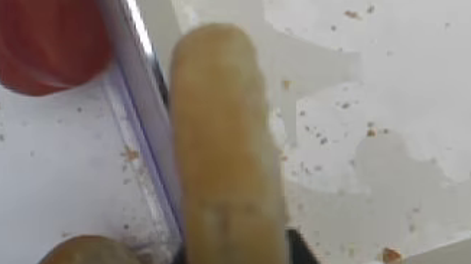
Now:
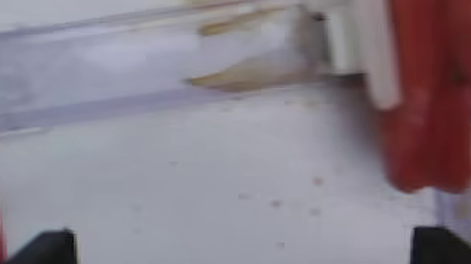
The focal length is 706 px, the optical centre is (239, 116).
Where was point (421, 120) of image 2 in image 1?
out of view
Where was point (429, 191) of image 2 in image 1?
[115, 97]
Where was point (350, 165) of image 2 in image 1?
hidden
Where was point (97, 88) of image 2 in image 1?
out of view
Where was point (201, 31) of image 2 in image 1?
out of view
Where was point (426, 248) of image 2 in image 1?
on the gripper
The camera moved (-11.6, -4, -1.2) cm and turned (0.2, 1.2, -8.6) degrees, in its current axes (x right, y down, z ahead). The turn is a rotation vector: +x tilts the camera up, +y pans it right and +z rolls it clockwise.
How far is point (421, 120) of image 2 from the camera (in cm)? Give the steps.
Same point in image 1: out of view, so can't triangulate
Estimated depth ≈ 20.2 cm
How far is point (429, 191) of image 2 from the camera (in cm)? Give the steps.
Same point in image 1: (115, 97)
Lens distortion: small
Corrected for the turn = (115, 97) rotated by (-0.2, -1.2, 8.6) degrees = (104, 80)
Disparity in x = 104 − 429 = -325 px
Pixels from centre = 104 − 239 = -135 px
Depth = (focal length × move right − pixels from centre × move ahead) / disparity = (706 × (-11.6) − (-135) × (-1.2)) / (-325) = (-8189.6 − 162) / (-325) = -8351.6 / (-325) = 25.7 cm
